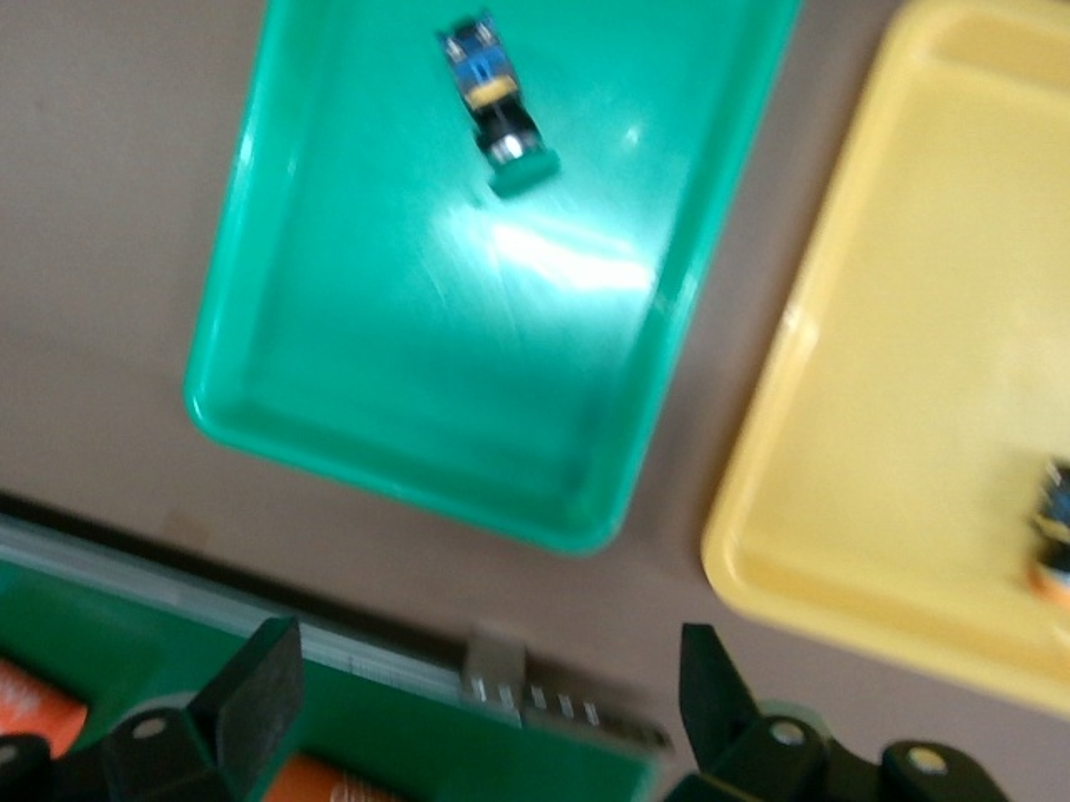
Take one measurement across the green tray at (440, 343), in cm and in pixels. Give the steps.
Real size: about 25.2 cm
Opposite edges: (241, 135), (701, 283)
Size in the image = sqrt((701 - 241)^2 + (283 - 135)^2) = 483 px
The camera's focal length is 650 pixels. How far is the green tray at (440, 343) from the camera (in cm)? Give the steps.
Depth = focal length * real size / size in the image = 650 * 25.2 / 483 = 33.9 cm
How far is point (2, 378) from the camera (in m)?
0.386
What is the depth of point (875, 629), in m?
0.360
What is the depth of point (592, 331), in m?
0.363
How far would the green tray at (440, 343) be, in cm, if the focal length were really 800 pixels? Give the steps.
Depth = focal length * real size / size in the image = 800 * 25.2 / 483 = 41.7 cm
